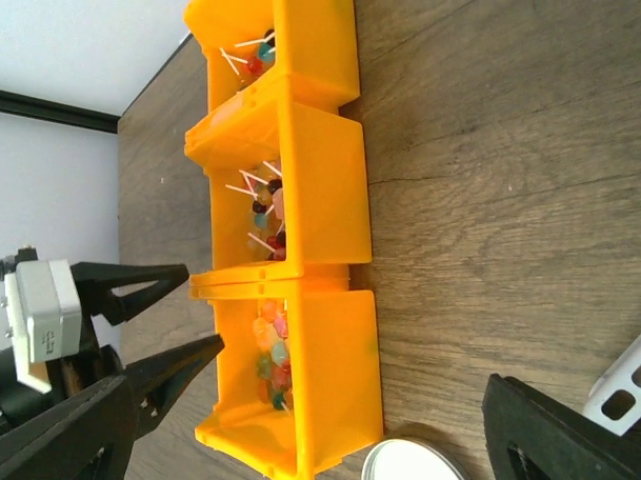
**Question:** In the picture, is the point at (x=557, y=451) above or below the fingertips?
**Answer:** In the picture, the point at (x=557, y=451) is below the fingertips.

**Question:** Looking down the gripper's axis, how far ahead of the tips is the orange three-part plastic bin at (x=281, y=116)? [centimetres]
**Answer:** The orange three-part plastic bin at (x=281, y=116) lies ahead of the gripper tips, along the gripper axis, by 19.2 centimetres.

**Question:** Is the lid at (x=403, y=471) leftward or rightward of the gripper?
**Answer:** Relative to the gripper, the lid at (x=403, y=471) is on the right.

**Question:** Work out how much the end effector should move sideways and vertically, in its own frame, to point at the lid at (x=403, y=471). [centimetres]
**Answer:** In gripper coordinates, pointing the fingers straight at the lid at (x=403, y=471) calls for a shift of 6.3 centimetres right and 16.9 centimetres down.

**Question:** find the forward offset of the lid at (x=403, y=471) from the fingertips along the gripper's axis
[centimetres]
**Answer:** To be level with the lid at (x=403, y=471), the gripper must still advance 10.9 centimetres.

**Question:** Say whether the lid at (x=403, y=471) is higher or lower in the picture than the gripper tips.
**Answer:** The lid at (x=403, y=471) is lower in the picture.

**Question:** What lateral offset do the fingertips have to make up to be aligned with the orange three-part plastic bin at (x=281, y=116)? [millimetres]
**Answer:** The lateral move that lines the hand up with the orange three-part plastic bin at (x=281, y=116) is 17 millimetres left.

